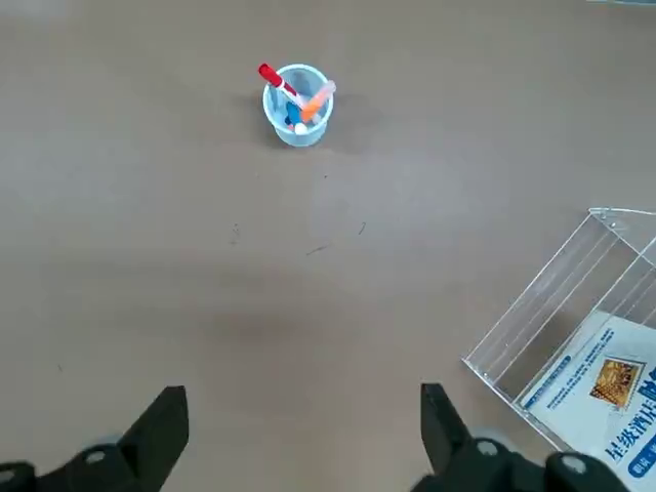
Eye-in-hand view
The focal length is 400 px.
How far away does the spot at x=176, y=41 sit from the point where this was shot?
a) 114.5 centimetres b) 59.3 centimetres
b) 59.3 centimetres

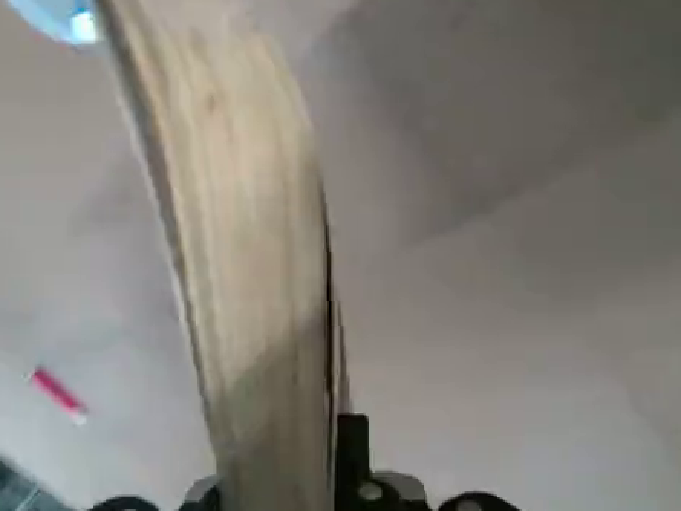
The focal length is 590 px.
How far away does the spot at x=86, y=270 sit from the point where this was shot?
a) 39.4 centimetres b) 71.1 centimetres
b) 71.1 centimetres

